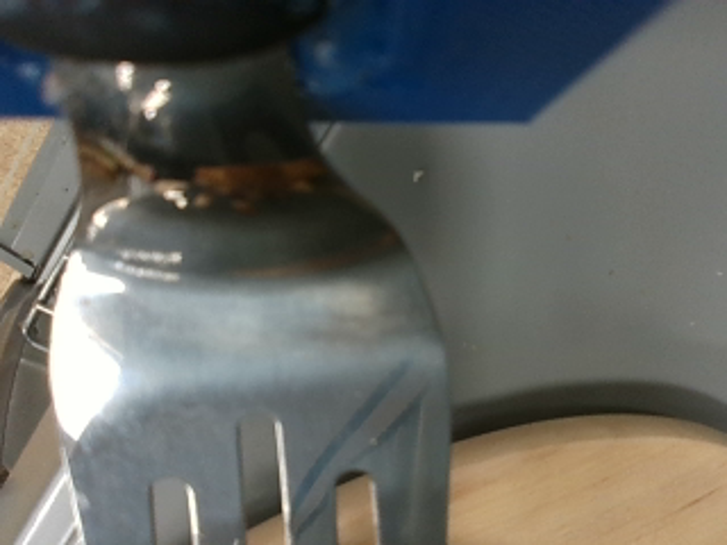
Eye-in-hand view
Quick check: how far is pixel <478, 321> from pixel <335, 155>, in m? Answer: 0.045 m or so.
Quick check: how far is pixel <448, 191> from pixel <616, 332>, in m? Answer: 0.050 m or so.
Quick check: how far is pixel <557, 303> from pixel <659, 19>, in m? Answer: 0.056 m or so.
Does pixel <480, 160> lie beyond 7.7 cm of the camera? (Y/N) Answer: Y
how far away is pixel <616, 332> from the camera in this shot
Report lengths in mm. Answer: The camera is 149 mm from pixel <616, 332>.
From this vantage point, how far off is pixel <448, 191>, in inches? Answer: Somewhere near 5.2 in.
